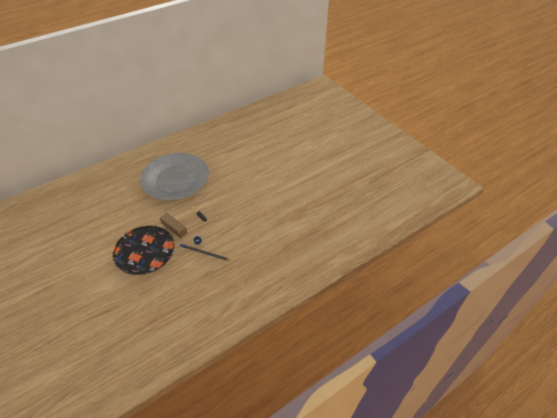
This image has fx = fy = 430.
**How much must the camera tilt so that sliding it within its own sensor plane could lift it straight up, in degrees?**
48°

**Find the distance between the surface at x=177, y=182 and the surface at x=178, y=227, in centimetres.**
19.2 cm

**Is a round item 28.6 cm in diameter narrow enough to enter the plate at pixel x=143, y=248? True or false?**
false

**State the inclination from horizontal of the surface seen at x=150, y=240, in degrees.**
0°

